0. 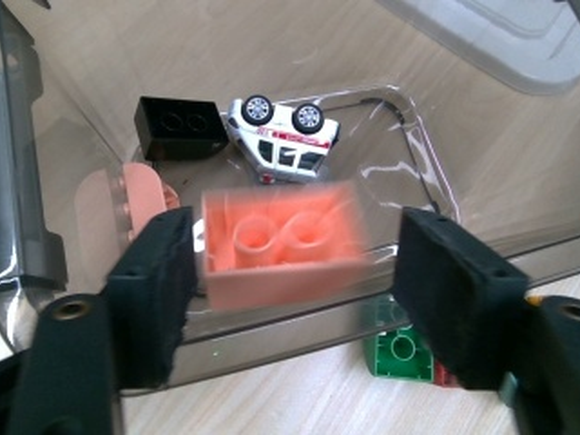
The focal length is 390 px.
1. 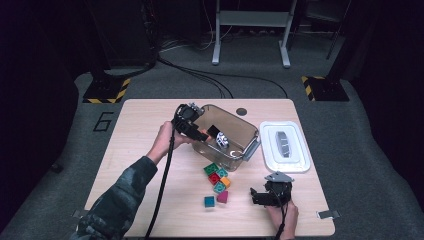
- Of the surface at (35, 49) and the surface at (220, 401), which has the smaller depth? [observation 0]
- The surface at (35, 49)
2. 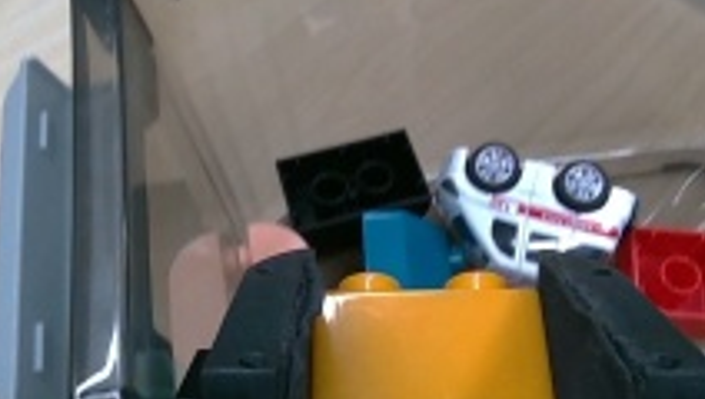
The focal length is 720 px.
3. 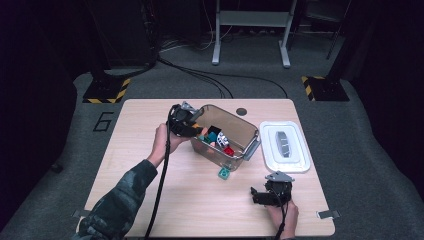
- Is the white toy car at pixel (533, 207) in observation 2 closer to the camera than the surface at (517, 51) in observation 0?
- Yes
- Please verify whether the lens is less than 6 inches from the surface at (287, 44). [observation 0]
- No
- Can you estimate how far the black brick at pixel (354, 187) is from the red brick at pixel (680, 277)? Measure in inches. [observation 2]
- 4.4 inches
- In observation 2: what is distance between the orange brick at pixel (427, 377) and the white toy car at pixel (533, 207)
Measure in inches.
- 5.6 inches
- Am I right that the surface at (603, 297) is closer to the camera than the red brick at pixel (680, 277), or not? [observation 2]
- Yes
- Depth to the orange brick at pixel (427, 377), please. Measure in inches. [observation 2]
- 3.7 inches
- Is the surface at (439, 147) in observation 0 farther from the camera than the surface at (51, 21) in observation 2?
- No
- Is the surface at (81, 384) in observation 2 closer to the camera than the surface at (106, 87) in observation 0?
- Yes
